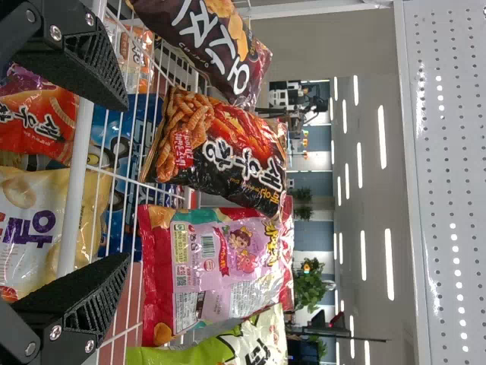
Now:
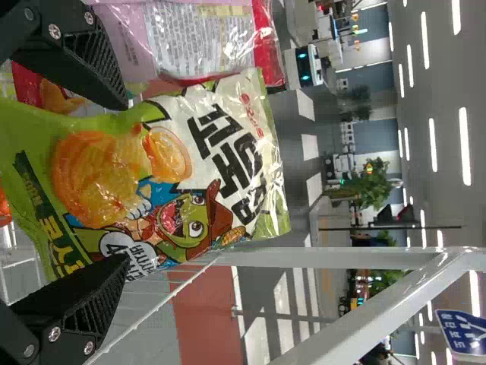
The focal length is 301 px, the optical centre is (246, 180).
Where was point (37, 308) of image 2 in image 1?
on the gripper
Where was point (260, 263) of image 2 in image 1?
out of view
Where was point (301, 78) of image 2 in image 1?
hidden
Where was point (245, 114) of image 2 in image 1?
[273, 342]
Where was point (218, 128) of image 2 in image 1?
[260, 359]
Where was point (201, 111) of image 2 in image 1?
[252, 347]
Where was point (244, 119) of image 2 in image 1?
[272, 347]
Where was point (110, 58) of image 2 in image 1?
on the gripper
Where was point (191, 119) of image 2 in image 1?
[247, 355]
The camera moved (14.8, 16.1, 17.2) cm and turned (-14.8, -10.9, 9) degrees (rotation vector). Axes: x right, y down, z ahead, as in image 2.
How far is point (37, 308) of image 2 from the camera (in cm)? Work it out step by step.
Same point in image 1: it moves with the camera, so can't triangulate
Estimated depth ≈ 9.5 cm
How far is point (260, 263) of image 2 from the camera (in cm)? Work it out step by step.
Same point in image 1: out of view, so can't triangulate
Estimated depth ≈ 30.2 cm
